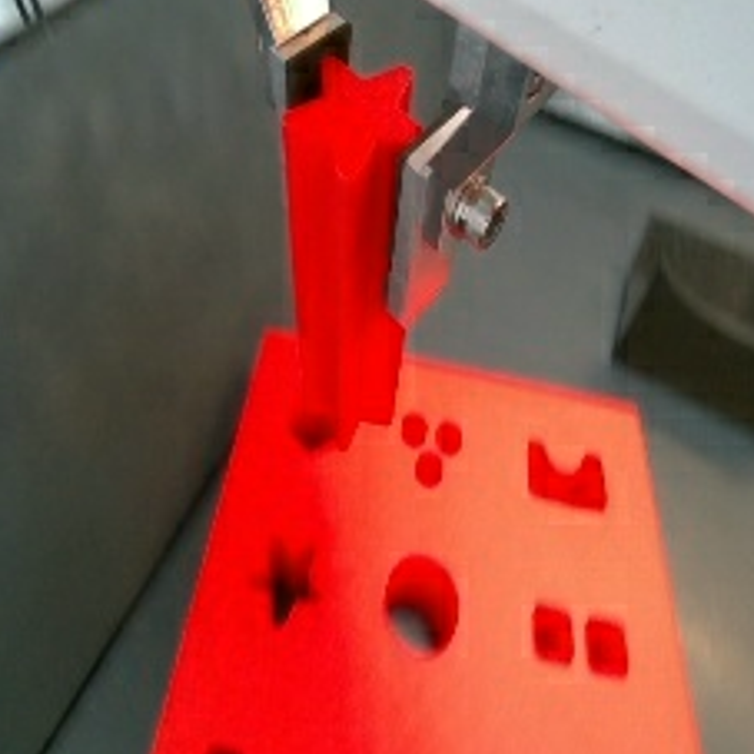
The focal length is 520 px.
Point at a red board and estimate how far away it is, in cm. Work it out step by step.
Pixel: (513, 516)
Opposite edges: (210, 549), (659, 549)
Size in pixels = 659 - 210 = 449 px
True size ≈ 22.9 cm
Distance = focal length · true size / size in pixels = 520 · 22.9 / 449 = 26.5 cm
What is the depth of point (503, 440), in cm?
29.6
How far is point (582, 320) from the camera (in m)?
0.411
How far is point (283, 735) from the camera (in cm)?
22.1
